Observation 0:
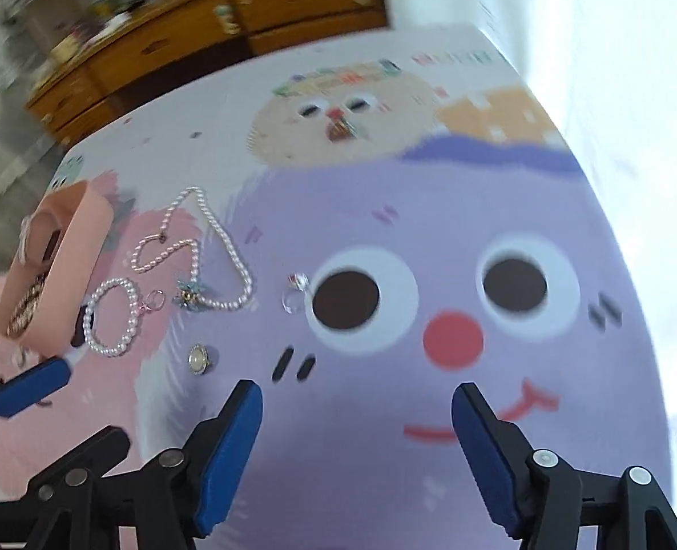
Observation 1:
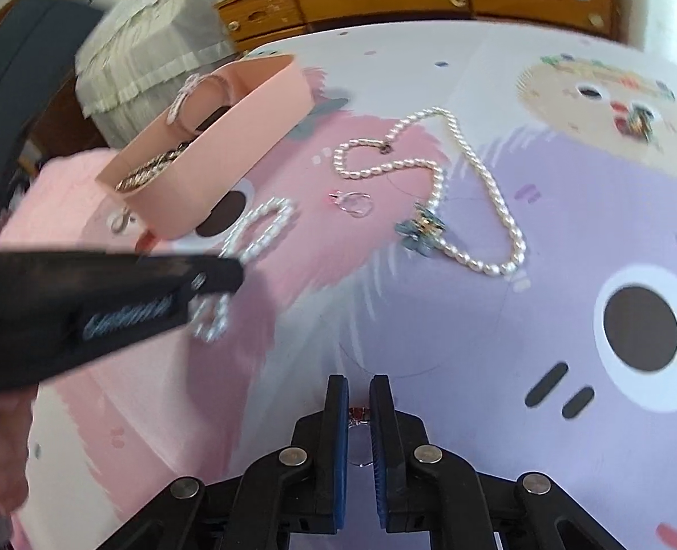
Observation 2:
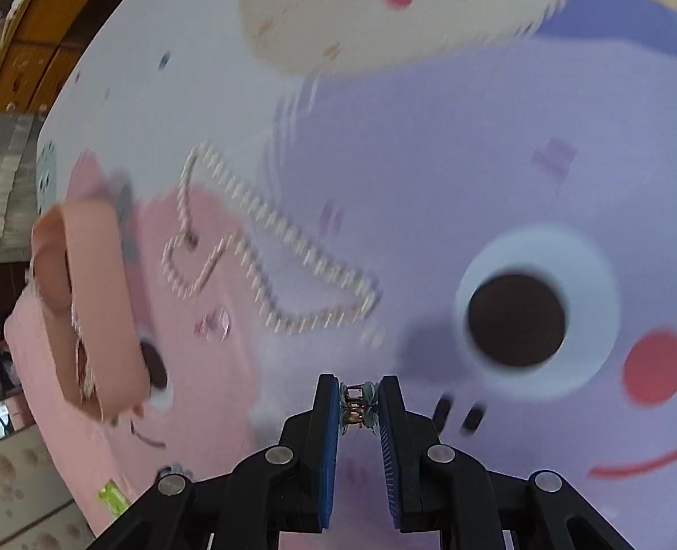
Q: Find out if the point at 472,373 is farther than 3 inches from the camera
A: Yes
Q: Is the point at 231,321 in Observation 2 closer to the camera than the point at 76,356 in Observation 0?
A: Yes
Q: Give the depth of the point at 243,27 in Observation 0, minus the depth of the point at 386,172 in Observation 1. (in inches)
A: 20.3 inches
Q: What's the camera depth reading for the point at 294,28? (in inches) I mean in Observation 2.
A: ~5.7 inches
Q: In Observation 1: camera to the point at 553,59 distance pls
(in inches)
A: ~9.1 inches
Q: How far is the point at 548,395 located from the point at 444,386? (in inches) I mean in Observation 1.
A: ~1.6 inches
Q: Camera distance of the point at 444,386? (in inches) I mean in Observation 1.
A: ~4.9 inches
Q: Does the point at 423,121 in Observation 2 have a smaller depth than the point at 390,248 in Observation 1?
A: Yes
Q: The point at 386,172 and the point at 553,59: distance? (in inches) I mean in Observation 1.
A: ~8.7 inches
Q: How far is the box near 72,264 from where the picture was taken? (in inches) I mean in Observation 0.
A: ~10.3 inches
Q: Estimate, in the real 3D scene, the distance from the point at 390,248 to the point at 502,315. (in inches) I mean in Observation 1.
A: ~2.4 inches
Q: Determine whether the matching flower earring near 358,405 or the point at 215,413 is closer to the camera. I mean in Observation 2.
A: The matching flower earring near 358,405
